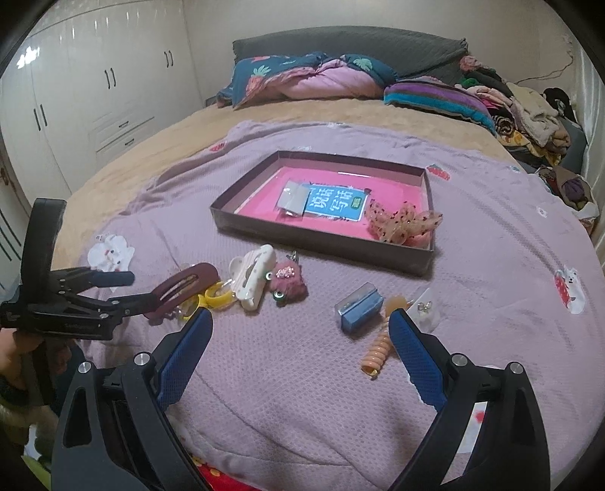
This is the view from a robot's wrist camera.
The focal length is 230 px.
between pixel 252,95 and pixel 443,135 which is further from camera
Pixel 252,95, it's more distant.
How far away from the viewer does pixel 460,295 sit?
21.4 centimetres or so.
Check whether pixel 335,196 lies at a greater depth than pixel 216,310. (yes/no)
Yes
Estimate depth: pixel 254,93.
112.9 centimetres or so.
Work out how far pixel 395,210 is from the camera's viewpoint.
Somewhere near 33.5 centimetres.
